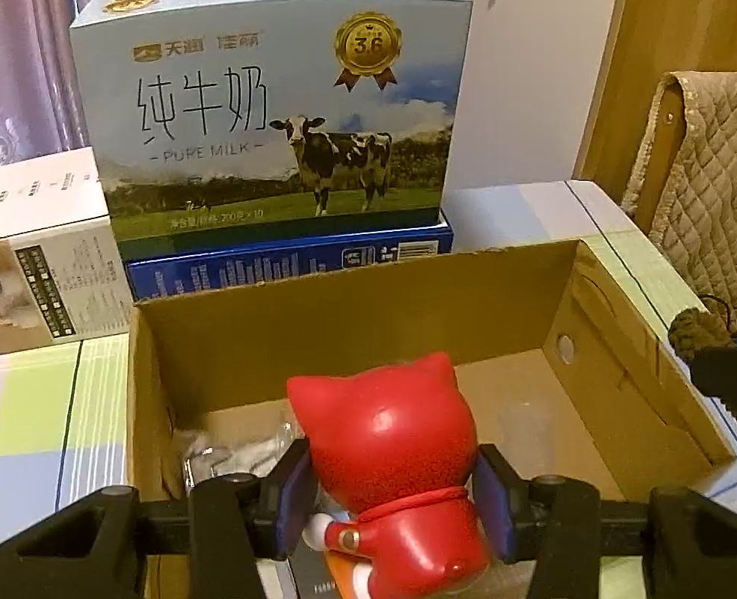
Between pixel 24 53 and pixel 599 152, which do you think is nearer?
pixel 599 152

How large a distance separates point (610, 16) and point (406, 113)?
15.42 inches

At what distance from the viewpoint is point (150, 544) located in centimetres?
9.5

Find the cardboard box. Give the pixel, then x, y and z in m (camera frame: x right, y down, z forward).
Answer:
[353,295], at (-0.010, -0.003, 0.386)

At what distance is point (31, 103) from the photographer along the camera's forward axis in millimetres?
1223

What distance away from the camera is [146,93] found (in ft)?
1.11

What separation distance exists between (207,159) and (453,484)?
1.070 feet

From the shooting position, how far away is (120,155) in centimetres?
36.6

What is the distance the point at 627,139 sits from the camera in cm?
68.5

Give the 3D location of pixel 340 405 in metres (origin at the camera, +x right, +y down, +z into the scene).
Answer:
(-0.007, 0.026, 0.137)

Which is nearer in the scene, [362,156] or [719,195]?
[362,156]

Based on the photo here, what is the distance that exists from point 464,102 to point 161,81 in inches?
33.40

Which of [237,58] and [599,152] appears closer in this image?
[237,58]

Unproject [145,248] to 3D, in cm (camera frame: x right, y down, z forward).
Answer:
(-18.1, -4.2, 42.5)

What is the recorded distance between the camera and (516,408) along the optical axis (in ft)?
1.48

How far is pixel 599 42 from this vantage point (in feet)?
2.02

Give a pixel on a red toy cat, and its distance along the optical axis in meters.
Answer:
(395,481), 0.127 meters

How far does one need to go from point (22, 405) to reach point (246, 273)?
0.24 meters

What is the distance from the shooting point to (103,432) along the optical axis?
41.6 cm
